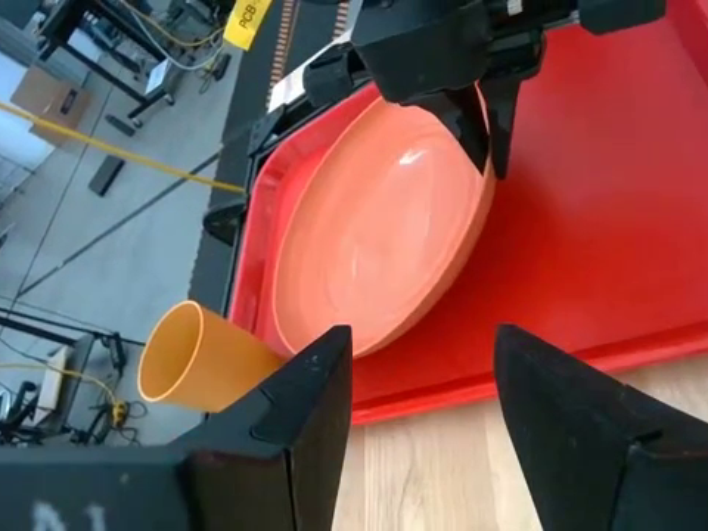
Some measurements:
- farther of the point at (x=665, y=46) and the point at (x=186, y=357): the point at (x=186, y=357)
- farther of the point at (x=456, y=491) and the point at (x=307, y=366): the point at (x=456, y=491)
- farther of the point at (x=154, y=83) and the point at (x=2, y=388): the point at (x=154, y=83)
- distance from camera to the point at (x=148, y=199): 3600 mm
